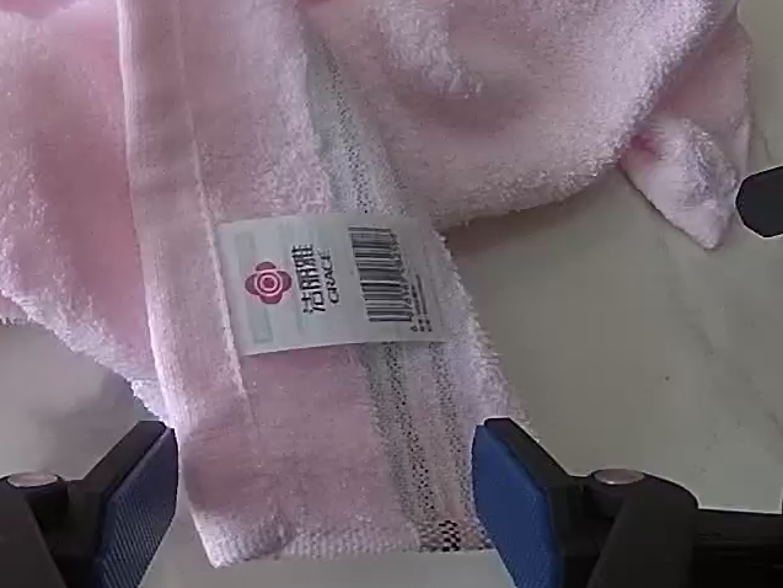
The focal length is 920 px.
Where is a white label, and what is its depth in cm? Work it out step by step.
Position in the image: (307, 276)
Opposite edges: (326, 214), (336, 343)
Size in the image = sqrt((336 - 326)^2 + (343 - 214)^2) = 129 px
True size ≈ 2.7 cm
Depth = focal length * true size / size in the image = 920 * 2.7 / 129 = 19.3 cm
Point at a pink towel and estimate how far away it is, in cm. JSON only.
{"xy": [143, 32], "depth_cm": 19.4}
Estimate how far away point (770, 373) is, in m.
0.26
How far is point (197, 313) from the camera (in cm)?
17.5
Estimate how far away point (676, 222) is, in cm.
28.9
